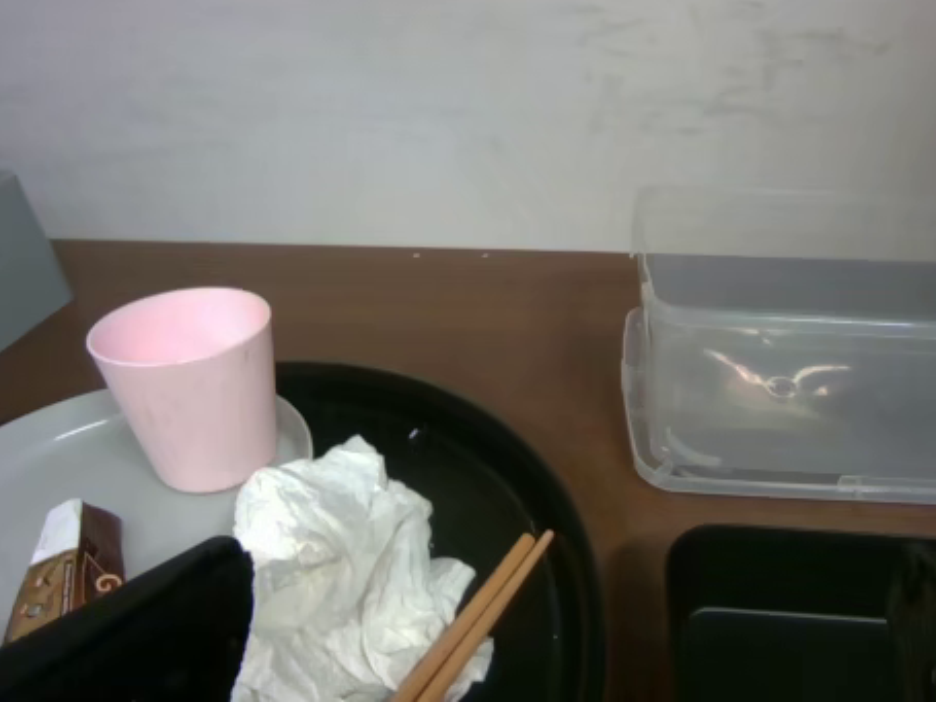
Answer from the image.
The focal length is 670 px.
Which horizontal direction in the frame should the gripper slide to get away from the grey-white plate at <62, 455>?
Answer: Right.
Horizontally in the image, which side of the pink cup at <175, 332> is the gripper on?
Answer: Right.
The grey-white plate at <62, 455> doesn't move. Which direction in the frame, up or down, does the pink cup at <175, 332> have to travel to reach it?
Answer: Down.
